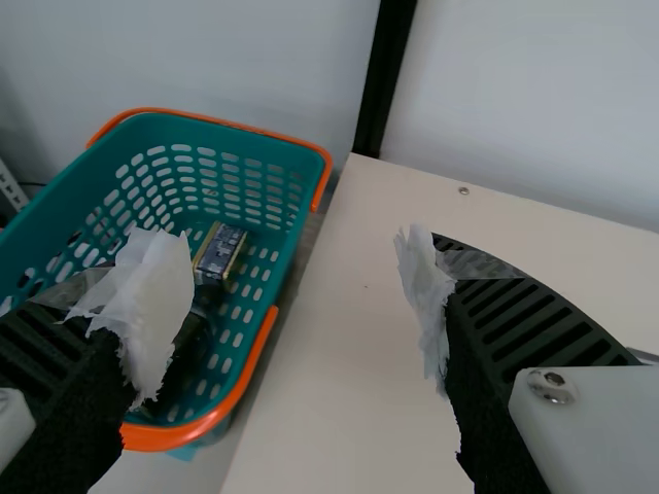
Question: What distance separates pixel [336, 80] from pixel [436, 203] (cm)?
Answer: 22.5

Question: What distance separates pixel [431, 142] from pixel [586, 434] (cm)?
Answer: 58.3

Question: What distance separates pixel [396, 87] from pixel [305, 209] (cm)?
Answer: 25.6

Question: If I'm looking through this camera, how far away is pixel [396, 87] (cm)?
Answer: 55.7

